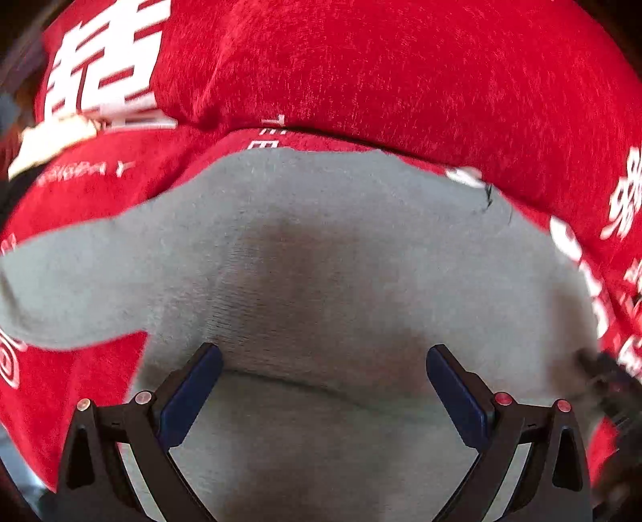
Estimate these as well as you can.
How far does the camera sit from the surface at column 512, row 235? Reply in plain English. It's roughly 20.6 cm from the lens.
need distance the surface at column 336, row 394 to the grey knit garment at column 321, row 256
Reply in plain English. approx 8.6 cm
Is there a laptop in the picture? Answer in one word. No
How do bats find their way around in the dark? Many bats use echolocation, making high-pitched calls and listening for the echoes.
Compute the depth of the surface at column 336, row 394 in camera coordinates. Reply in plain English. That's 12.0 cm.
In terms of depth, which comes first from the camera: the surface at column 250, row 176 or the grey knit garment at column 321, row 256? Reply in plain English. The grey knit garment at column 321, row 256 is in front.
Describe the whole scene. A piece of grey fabric that looks like a garment is spread over soft red fabric printed with white characters and patterns. Two black gripper jaws with dark blue pads reach in from the bottom of the view. A small pale yellow item lies on the red fabric at the upper left.
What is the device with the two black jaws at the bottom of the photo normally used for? It is a gripper, used for grasping and picking up objects.
